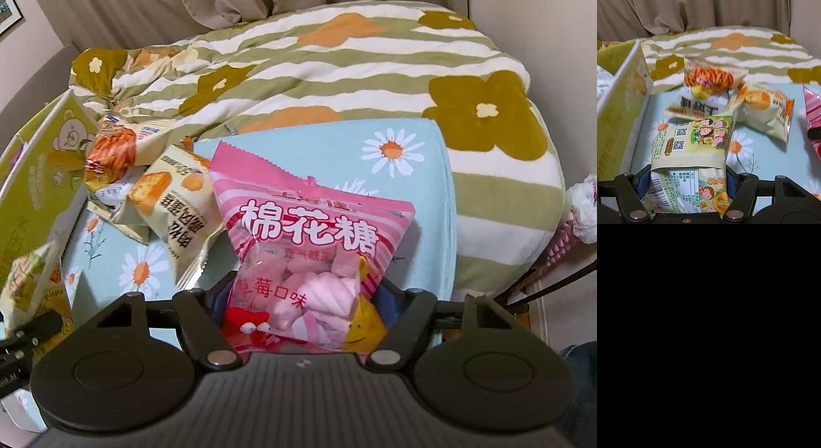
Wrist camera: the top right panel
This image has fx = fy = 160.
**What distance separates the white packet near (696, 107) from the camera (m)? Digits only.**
0.249

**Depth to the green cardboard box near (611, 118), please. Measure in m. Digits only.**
0.167

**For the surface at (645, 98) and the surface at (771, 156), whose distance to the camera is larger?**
surface at (645, 98)

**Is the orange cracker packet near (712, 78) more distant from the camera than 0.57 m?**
no

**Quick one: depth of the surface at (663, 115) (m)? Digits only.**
0.296

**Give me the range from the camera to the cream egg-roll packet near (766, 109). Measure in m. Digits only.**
0.223

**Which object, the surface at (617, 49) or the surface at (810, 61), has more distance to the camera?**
surface at (810, 61)

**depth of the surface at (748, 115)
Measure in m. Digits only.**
0.242

